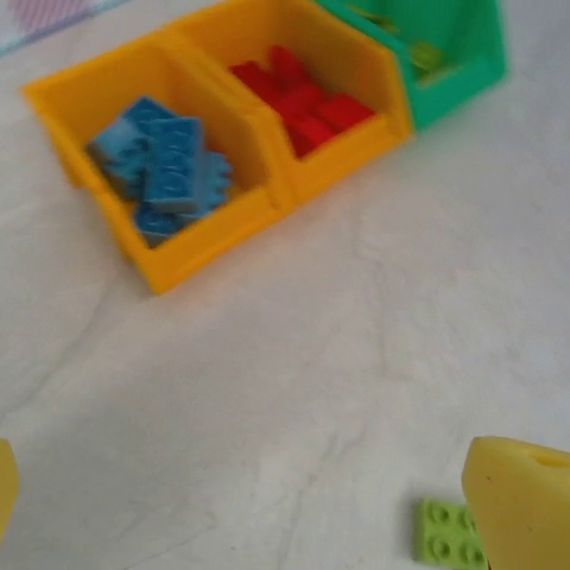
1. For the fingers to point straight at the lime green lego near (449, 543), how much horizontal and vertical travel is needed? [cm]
10.9 cm to the right; 15.0 cm down
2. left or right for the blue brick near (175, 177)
Left
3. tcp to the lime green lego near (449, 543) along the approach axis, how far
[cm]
Around 8.7 cm
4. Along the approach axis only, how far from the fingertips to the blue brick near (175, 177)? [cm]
Around 25.0 cm
